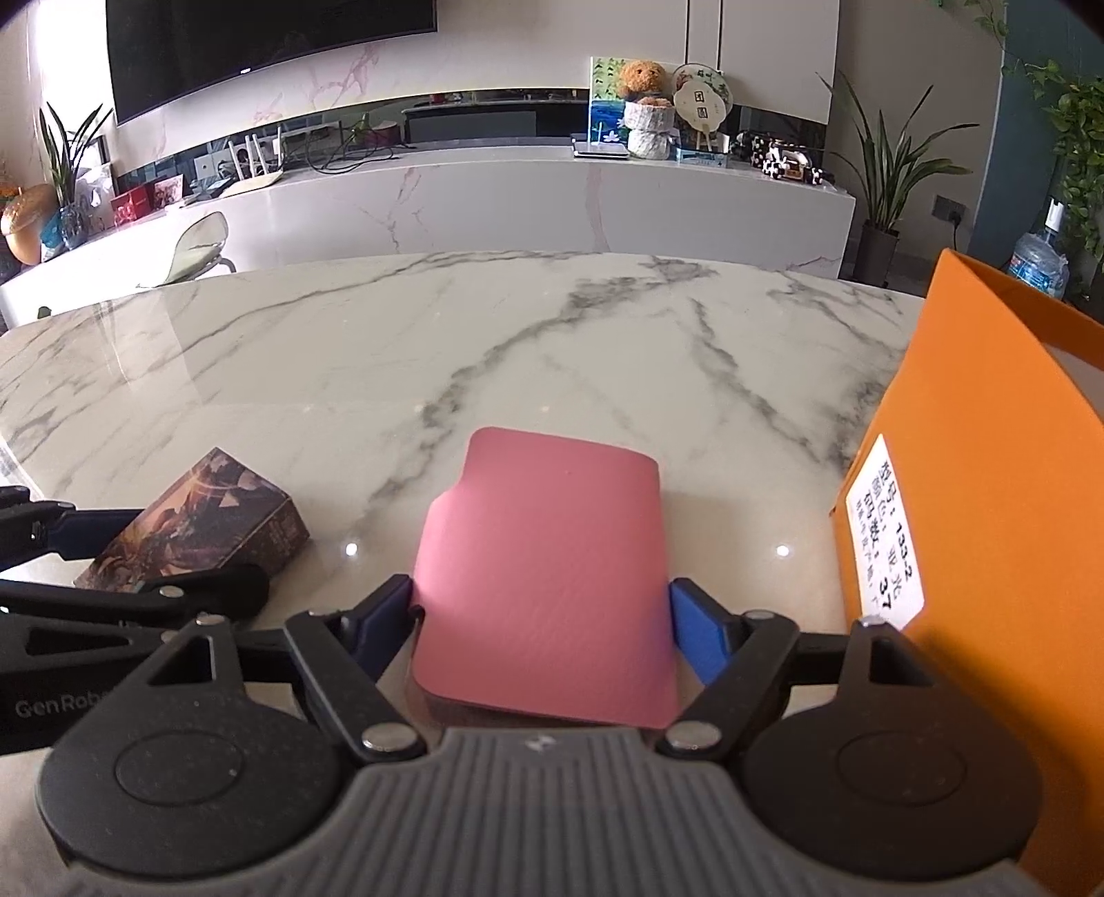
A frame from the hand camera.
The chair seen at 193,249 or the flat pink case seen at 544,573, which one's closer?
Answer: The flat pink case
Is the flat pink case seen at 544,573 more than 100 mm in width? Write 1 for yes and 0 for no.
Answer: 0
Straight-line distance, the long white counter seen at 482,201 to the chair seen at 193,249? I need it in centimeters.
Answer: 80.7 cm
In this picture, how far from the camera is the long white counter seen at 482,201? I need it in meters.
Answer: 1.234 m
